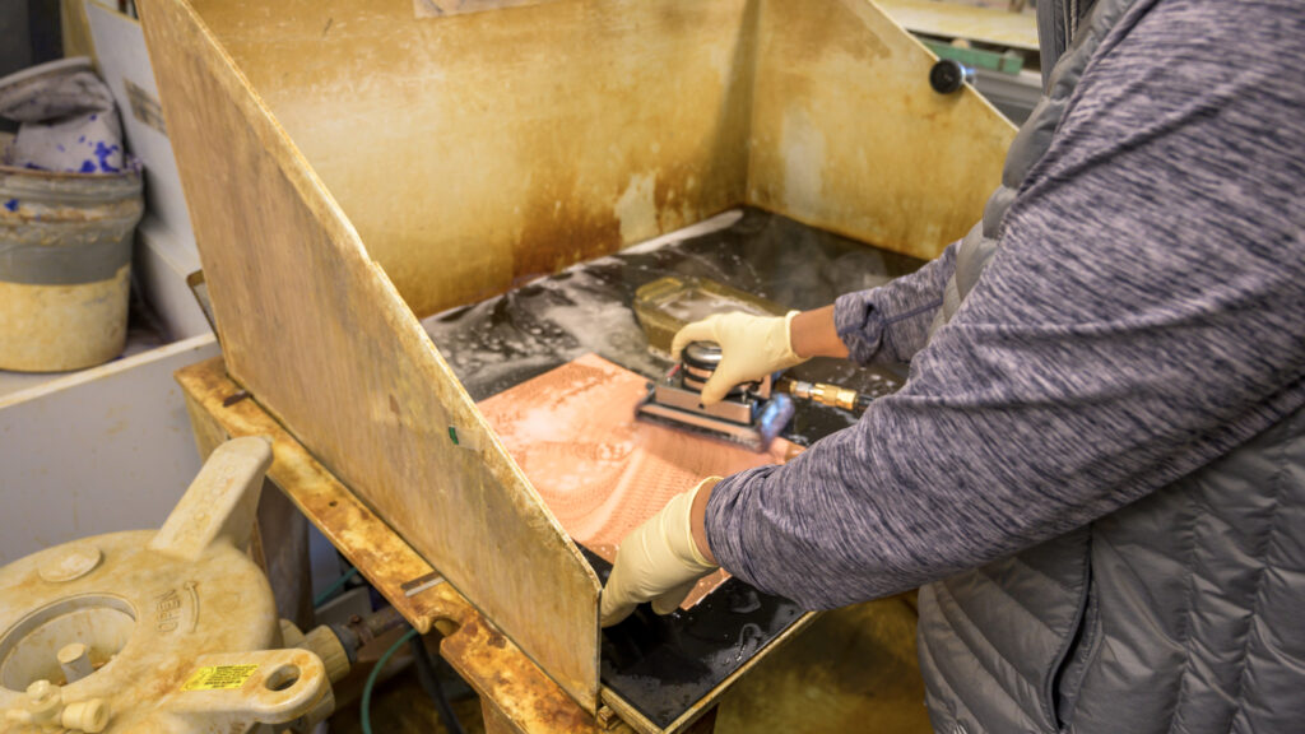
1. Give the depth of the yellow latex glove at (656, 562) relative to the camera.
0.90 m
2. Camera distance of the copper colored panel at (607, 454)?
1.24 m
3. Compute the depth of the pneumatic orbital sander at (721, 417) in camera coordinates.
1.25 m
